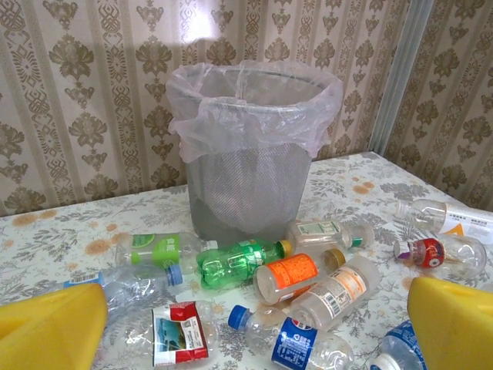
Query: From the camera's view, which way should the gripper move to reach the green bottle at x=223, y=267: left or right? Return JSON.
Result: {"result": "left"}
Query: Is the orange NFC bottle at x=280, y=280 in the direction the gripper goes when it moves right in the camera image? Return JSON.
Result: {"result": "yes"}
